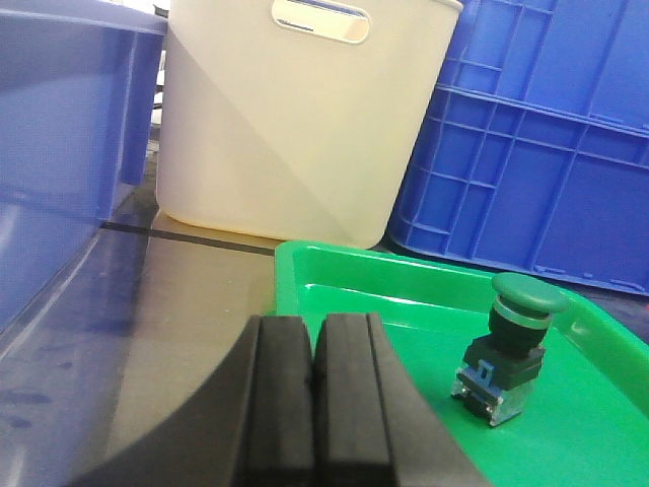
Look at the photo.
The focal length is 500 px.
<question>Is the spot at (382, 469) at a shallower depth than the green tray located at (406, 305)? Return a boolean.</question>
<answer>True</answer>
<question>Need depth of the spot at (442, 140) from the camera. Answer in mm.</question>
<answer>469 mm.</answer>
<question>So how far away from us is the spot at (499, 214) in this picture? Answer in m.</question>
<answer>0.495 m.</answer>
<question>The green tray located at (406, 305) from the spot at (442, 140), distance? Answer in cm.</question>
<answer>17.0 cm.</answer>
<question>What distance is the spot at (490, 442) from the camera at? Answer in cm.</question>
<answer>25.8 cm.</answer>
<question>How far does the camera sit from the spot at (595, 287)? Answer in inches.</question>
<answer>21.0 in.</answer>
